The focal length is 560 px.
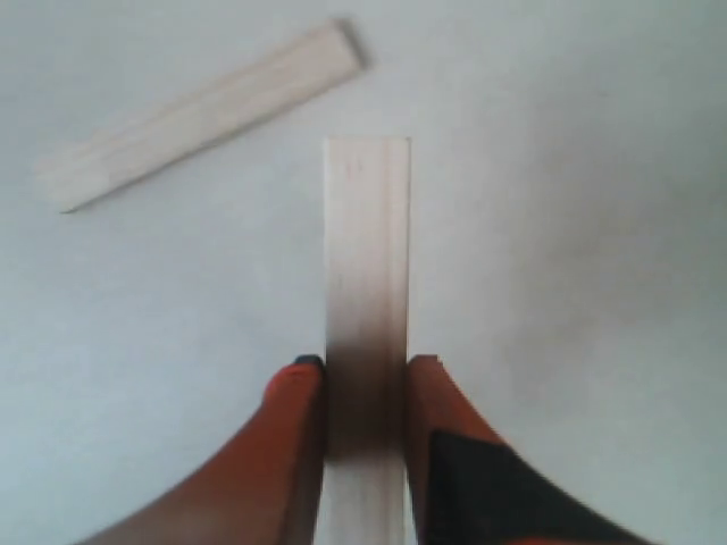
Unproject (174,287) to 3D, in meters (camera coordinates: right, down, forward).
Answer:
(-0.061, 0.013, 0.183)

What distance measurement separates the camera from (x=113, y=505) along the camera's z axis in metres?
0.19

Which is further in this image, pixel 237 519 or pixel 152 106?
pixel 152 106

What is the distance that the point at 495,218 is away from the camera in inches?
7.29

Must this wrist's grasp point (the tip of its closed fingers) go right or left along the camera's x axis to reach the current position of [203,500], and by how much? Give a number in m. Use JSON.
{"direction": "left", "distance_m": 0.020}

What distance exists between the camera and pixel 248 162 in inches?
7.15

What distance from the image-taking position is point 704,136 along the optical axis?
0.610 ft

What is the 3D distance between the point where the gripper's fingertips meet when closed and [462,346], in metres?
0.07

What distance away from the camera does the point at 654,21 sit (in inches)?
7.28

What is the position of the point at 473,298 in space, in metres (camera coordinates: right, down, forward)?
(0.037, 0.017, 0.186)

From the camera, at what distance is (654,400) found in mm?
187

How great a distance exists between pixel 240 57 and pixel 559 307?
0.433 ft

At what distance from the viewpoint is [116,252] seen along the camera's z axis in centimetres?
18.3

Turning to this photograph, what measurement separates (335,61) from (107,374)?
12.5cm

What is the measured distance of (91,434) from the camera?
18.6 centimetres

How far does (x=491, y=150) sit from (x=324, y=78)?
59 mm

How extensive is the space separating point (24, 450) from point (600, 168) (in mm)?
211

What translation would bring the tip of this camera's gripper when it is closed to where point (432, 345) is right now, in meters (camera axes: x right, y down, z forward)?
(0.022, 0.001, 0.066)

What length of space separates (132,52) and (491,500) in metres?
0.17

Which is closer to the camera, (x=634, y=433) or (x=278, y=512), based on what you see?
(x=278, y=512)

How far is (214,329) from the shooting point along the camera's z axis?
184 millimetres

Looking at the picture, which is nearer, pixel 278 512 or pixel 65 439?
pixel 278 512

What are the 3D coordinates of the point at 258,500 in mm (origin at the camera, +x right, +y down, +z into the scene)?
(-12, 30, 66)

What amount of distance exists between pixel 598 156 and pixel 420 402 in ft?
0.42

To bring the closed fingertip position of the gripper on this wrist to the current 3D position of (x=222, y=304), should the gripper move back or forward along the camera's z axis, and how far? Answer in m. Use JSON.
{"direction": "forward", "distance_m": 0.063}
